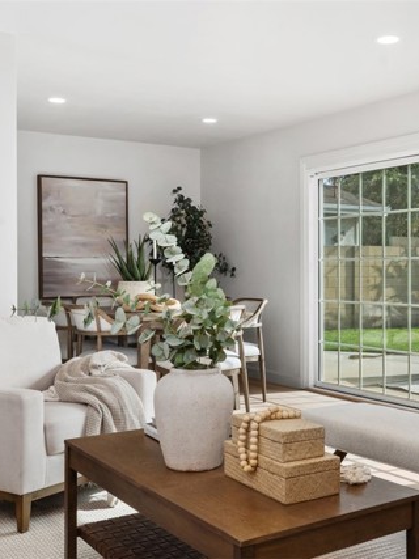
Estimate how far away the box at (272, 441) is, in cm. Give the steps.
Opposite edges: (231, 437), (324, 442)
Physical span ~ 27.9 cm
Apparent span = sqrt((324 - 231)**2 + (442 - 437)**2) = 93 px
Focal length ~ 700 px
Distance = focal length * physical span / apparent span = 700 * 27.9 / 93 = 210.0 cm
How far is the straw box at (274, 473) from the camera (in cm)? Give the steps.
Opposite edges: (223, 468), (341, 483)
Physical span ~ 35.4 cm
Apparent span = sqrt((341 - 223)**2 + (483 - 468)**2) = 119 px
Distance = focal length * physical span / apparent span = 700 * 35.4 / 119 = 208.2 cm
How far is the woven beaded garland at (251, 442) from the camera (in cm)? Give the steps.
Opposite edges: (295, 409), (242, 470)
Physical span ~ 24.4 cm
Apparent span = sqrt((295 - 242)**2 + (470 - 409)**2) = 81 px
Distance = focal length * physical span / apparent span = 700 * 24.4 / 81 = 210.9 cm
